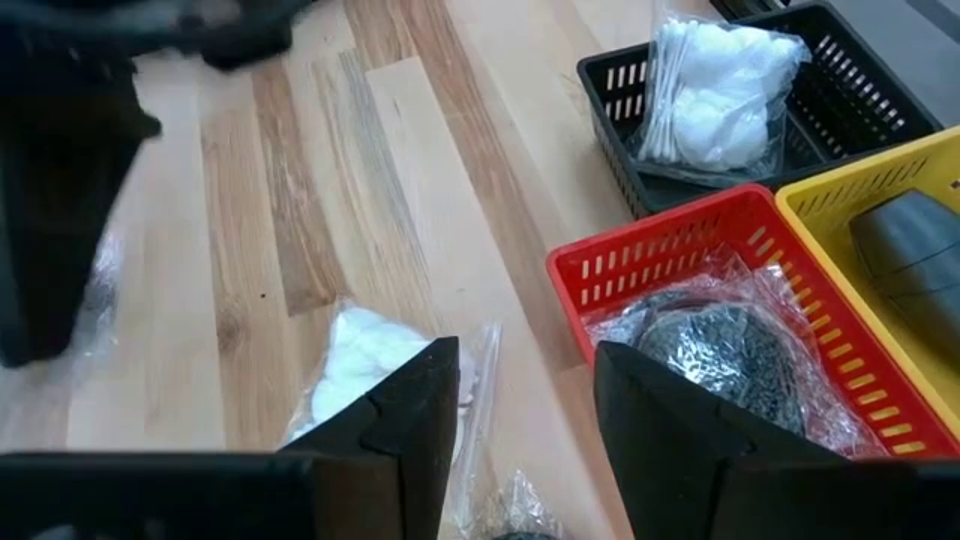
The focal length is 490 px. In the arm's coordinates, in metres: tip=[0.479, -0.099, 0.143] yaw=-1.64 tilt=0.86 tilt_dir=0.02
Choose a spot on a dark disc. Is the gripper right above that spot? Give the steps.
Dark disc: pixel (720, 353)
Going straight down, the gripper lands at: (534, 454)
Error right in the image: about 0.087 m
Error up in the image: about 0.037 m
Image right, in the arm's axes = (cos(yaw), sin(yaw)) = (cos(-1.64), sin(-1.64)) = (-0.069, -0.998)
Image up, in the arm's axes = (-sin(yaw), cos(yaw)) = (0.998, -0.069)
Move = error right * image right + error up * image up = 0.087 * (-0.069, -0.998) + 0.037 * (0.998, -0.069) = (0.031, -0.089) m
Goal = tip + move = (0.479, -0.099) + (0.031, -0.089) = (0.510, -0.188) m
Distance to move = sqrt(0.031^2 + (-0.089)^2) = 0.094 m
Lined up (within 0.02 m)? 0.094 >= 0.02, so no
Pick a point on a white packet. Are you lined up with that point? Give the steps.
White packet: pixel (713, 90)
Going straight down, the gripper lands at: (534, 454)
Error right in the image: about 0.110 m
Error up in the image: about 0.184 m
Image right, in the arm's axes = (cos(yaw), sin(yaw)) = (cos(-1.64), sin(-1.64)) = (-0.069, -0.998)
Image up, in the arm's axes = (-sin(yaw), cos(yaw)) = (0.998, -0.069)
Move = error right * image right + error up * image up = 0.110 * (-0.069, -0.998) + 0.184 * (0.998, -0.069) = (0.176, -0.122) m
Goal = tip + move = (0.479, -0.099) + (0.176, -0.122) = (0.655, -0.221) m
Distance to move = sqrt(0.176^2 + (-0.122)^2) = 0.214 m
Lined up (within 0.02 m)? 0.214 >= 0.02, so no
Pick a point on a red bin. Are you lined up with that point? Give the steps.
Red bin: pixel (705, 324)
Going straight down, the gripper lands at: (534, 454)
Error right in the image: about 0.083 m
Error up in the image: about 0.051 m
Image right, in the arm's axes = (cos(yaw), sin(yaw)) = (cos(-1.64), sin(-1.64)) = (-0.069, -0.998)
Image up, in the arm's axes = (-sin(yaw), cos(yaw)) = (0.998, -0.069)
Move = error right * image right + error up * image up = 0.083 * (-0.069, -0.998) + 0.051 * (0.998, -0.069) = (0.045, -0.086) m
Goal = tip + move = (0.479, -0.099) + (0.045, -0.086) = (0.524, -0.185) m
Distance to move = sqrt(0.045^2 + (-0.086)^2) = 0.097 m
Lined up (within 0.02 m)? 0.097 >= 0.02, so no
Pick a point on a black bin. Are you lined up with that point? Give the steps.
Black bin: pixel (840, 60)
Going straight down, the gripper lands at: (534, 454)
Error right in the image: about 0.188 m
Error up in the image: about 0.207 m
Image right, in the arm's axes = (cos(yaw), sin(yaw)) = (cos(-1.64), sin(-1.64)) = (-0.069, -0.998)
Image up, in the arm's axes = (-sin(yaw), cos(yaw)) = (0.998, -0.069)
Move = error right * image right + error up * image up = 0.188 * (-0.069, -0.998) + 0.207 * (0.998, -0.069) = (0.194, -0.202) m
Goal = tip + move = (0.479, -0.099) + (0.194, -0.202) = (0.673, -0.301) m
Distance to move = sqrt(0.194^2 + (-0.202)^2) = 0.280 m
Lined up (within 0.02 m)? 0.280 >= 0.02, so no
